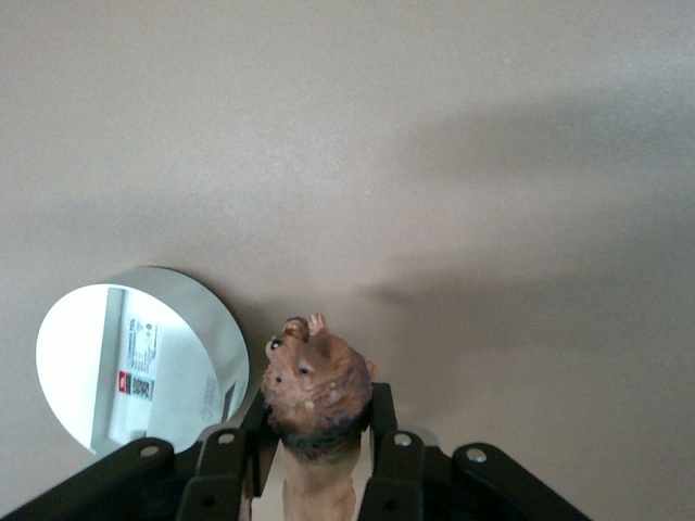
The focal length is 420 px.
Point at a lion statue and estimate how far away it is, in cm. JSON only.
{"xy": [318, 379], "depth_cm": 11.6}
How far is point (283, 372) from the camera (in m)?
0.117
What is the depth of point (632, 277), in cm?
20.5
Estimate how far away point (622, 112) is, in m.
0.189
